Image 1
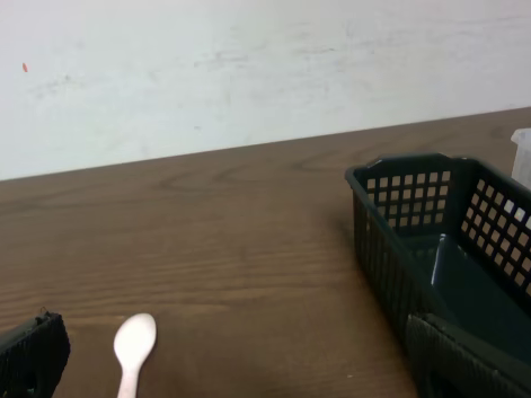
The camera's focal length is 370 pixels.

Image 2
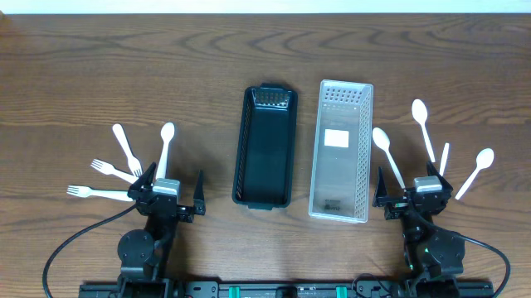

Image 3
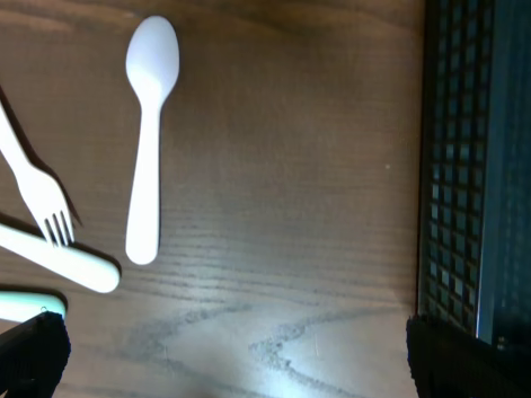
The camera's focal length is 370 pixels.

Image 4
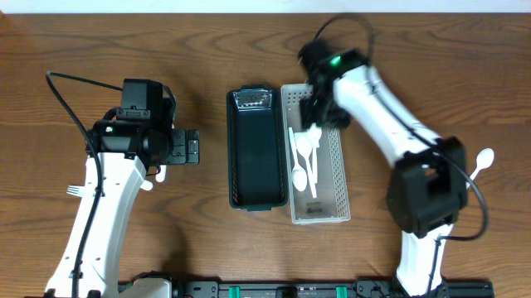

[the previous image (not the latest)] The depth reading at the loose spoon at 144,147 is 242 millimetres.
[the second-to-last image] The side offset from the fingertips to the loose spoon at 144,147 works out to 58 millimetres to the left.
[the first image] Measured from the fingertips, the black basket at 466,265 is 324 millimetres away.
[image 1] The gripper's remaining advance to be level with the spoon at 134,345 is 138 millimetres.
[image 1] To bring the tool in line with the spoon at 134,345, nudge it left.
